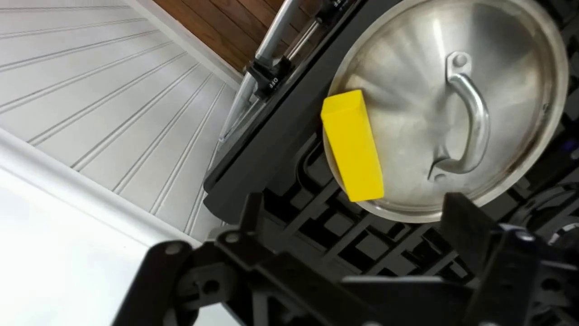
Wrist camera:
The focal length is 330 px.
Q: To set a sponge in the same half of the image as the steel lid, should the robot put it in the right or left half?
A: right
Q: To centre the steel lid in view, should the wrist camera pan left or right?
A: right
